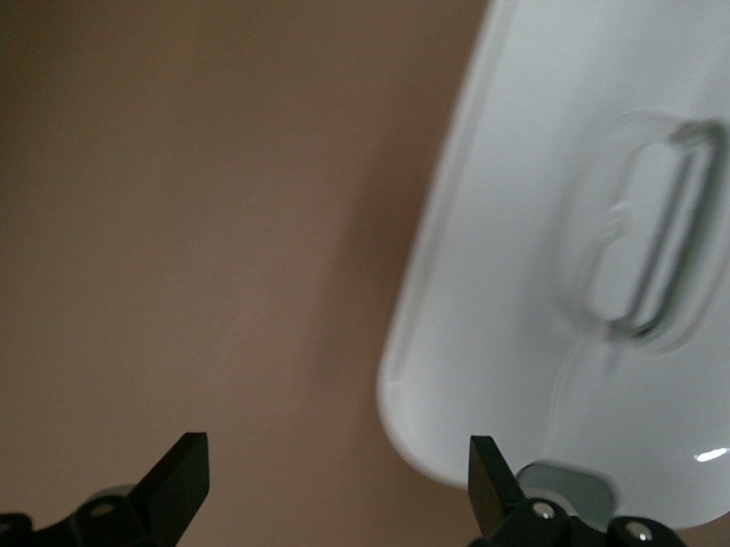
What is the true 3D distance from the lid at (536, 228) to the surface at (319, 418) (cm)? Answer in JSON.
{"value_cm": 19.2}

Give me the direct distance from the surface at (646, 107) to the surface at (256, 528). Give it in cm. Answer in JSON.
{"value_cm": 37.1}

The lid at (536, 228) — depth (cm)? Answer in JSON.
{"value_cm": 24.4}

How far does the camera sit from the surface at (646, 107) (cm)? Answer in JSON.
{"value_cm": 23.9}

